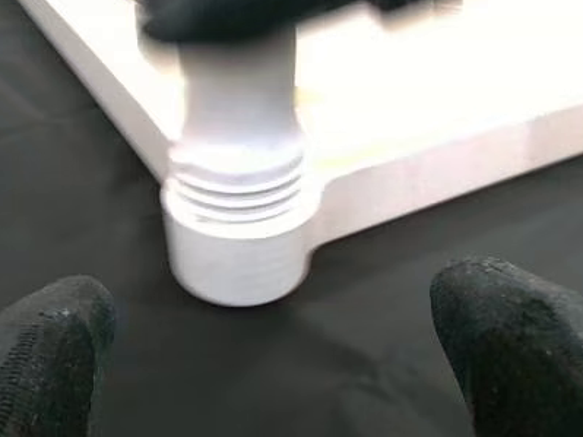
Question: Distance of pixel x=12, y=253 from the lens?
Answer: Its depth is about 23.8 cm.

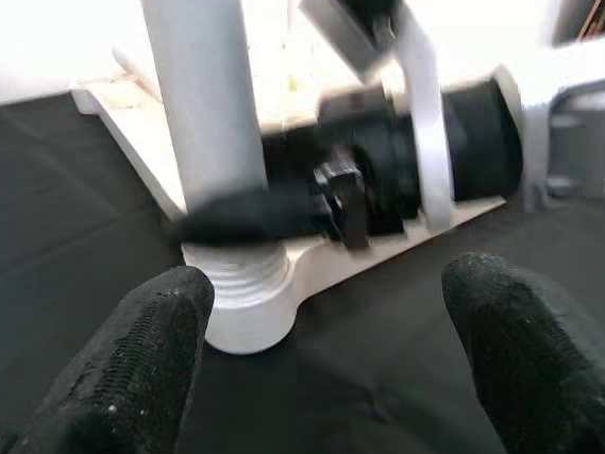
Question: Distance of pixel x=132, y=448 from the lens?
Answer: Its depth is about 6.0 cm.

